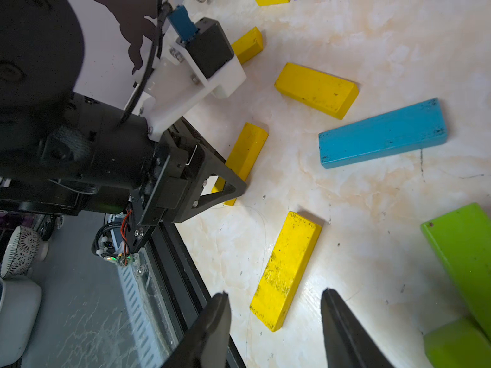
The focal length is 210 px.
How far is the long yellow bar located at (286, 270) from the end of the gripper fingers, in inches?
3.6
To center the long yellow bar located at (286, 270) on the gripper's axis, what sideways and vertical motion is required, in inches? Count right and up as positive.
(0.3, -2.2)
